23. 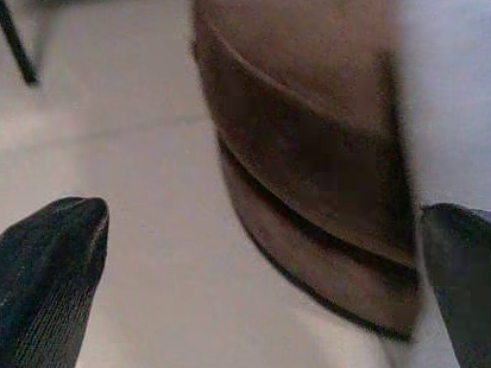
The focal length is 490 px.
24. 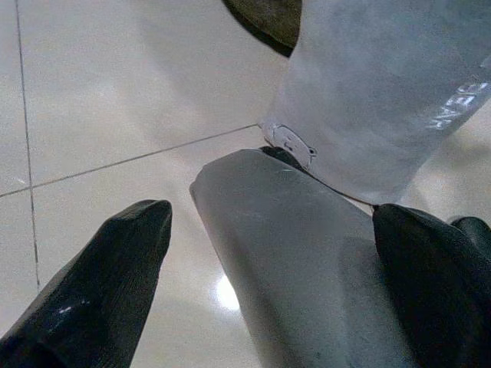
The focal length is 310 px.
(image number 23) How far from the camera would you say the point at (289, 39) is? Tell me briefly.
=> That's 39.3cm.
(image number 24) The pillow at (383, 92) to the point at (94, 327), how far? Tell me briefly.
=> Around 31.4cm, point to point.
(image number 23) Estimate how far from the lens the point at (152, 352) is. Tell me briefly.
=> Depth: 59.3cm.
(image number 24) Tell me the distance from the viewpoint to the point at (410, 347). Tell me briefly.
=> About 7.6cm from the camera.
